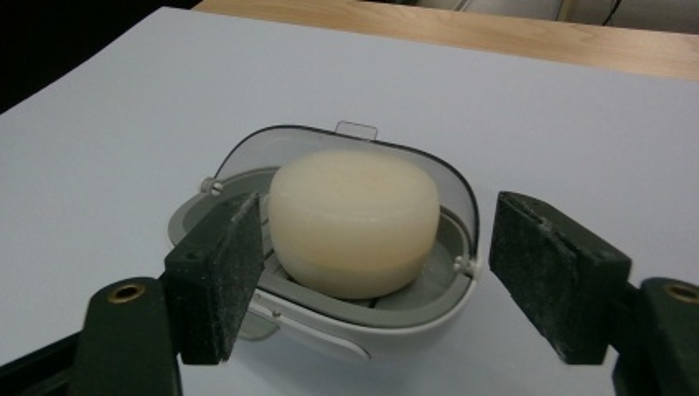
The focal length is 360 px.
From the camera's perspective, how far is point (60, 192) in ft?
0.886

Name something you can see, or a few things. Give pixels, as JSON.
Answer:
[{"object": "open soap case", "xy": [412, 317]}, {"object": "cream soap bar", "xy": [355, 221]}]

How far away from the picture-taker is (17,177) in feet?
0.959

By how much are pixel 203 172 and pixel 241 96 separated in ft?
0.278

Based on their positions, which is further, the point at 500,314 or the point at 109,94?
the point at 109,94

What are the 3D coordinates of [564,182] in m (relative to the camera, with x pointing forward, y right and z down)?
(0.195, 0.118, -0.008)

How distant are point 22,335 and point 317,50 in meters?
0.290

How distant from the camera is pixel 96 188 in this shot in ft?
0.865

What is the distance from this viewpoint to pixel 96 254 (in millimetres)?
224

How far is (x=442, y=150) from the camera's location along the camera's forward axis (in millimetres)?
225

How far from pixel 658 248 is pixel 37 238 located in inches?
14.39

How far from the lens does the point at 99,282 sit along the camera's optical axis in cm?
21.0

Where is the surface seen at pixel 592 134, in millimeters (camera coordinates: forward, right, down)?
(211, 144, -37)

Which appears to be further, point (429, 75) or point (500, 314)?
point (429, 75)

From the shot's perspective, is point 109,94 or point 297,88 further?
point 109,94

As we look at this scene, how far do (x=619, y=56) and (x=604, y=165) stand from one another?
14.1 centimetres

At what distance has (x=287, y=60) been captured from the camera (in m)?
0.325

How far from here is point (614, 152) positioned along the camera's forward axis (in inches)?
7.89
